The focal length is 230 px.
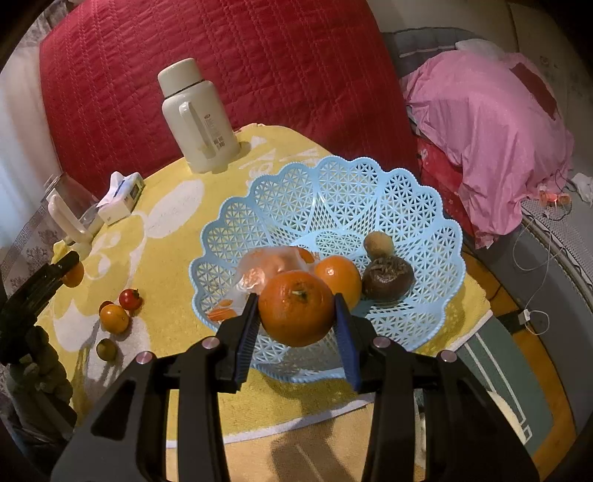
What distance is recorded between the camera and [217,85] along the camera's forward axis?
0.747 metres

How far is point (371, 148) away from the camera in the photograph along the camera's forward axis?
38.95 inches

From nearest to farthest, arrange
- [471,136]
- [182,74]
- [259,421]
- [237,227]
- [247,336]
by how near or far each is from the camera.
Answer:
[247,336]
[259,421]
[237,227]
[182,74]
[471,136]

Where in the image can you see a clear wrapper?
(267,270)

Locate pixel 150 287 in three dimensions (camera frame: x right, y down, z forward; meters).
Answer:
(-0.191, 0.059, 0.256)

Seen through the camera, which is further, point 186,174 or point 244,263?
point 186,174

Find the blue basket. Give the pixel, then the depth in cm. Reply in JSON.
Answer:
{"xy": [426, 207], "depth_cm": 17.8}

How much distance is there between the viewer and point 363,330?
0.282ft

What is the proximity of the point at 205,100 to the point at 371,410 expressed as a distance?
19.91 inches

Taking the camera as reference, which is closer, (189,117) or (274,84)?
(189,117)

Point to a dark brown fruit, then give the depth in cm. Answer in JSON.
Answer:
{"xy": [387, 278], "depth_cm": 15.9}

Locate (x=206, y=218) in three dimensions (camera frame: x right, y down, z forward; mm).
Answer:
(-130, -36, 320)

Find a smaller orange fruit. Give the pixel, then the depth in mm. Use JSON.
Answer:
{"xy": [339, 276], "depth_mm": 160}

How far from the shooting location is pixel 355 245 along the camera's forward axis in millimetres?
220

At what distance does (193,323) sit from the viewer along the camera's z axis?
205mm

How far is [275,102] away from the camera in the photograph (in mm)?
829

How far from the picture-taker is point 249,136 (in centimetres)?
49.8

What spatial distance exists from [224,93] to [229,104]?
5.9 centimetres

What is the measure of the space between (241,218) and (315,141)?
2.718 ft

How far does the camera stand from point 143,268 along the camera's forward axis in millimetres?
284

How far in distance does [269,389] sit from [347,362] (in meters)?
0.106
